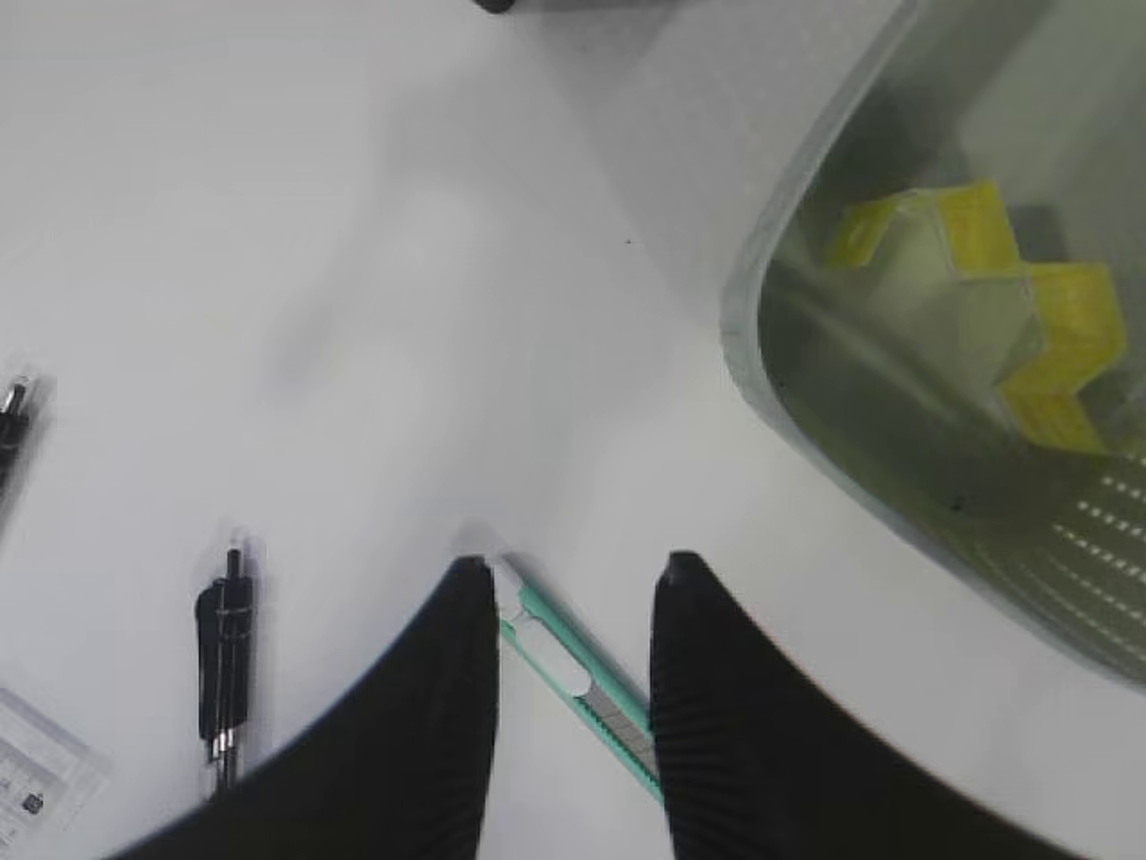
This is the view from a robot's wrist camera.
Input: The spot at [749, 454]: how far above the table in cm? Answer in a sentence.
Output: Its height is 0.0 cm.
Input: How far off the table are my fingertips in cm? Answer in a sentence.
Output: I'd estimate 14.9 cm.
